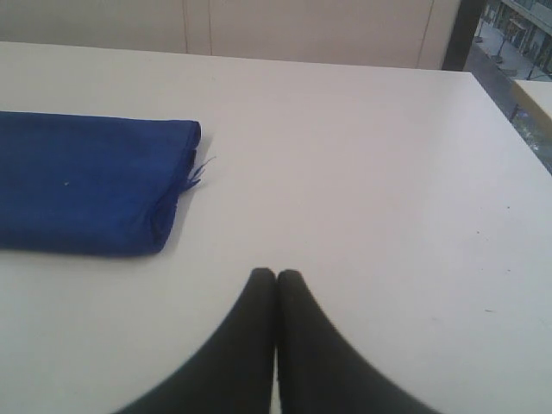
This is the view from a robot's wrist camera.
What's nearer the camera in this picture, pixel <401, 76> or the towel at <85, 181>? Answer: the towel at <85, 181>
